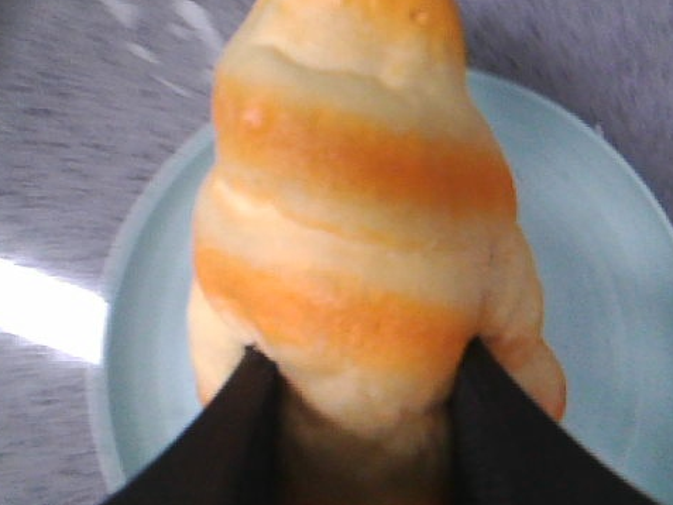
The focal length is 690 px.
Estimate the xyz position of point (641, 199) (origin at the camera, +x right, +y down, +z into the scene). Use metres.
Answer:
(0.101, -0.017, 0.224)

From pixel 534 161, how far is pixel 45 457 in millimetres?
195

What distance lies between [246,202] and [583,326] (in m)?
0.177

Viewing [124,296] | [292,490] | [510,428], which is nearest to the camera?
[510,428]

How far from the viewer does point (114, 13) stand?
243 millimetres

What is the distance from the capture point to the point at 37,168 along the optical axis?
9.58 inches

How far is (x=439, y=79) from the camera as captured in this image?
0.345 feet

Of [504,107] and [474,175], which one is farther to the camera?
[504,107]

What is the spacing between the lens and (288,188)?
98 mm

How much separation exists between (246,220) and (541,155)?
0.522 ft

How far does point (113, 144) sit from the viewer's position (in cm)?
24.5

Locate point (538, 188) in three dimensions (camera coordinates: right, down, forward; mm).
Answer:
(71, -22, 238)

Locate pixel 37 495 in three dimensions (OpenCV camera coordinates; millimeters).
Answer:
(-101, 82, 247)

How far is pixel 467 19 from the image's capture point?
0.248 m

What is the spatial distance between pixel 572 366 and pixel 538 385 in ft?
0.453

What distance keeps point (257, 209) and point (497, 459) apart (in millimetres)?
47

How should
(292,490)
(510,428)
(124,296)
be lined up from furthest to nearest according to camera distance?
(124,296) > (292,490) > (510,428)

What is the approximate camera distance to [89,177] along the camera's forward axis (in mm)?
244

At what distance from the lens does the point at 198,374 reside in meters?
0.119

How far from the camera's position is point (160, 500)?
0.074 metres

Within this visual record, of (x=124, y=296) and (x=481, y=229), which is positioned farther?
(x=124, y=296)

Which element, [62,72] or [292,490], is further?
[62,72]
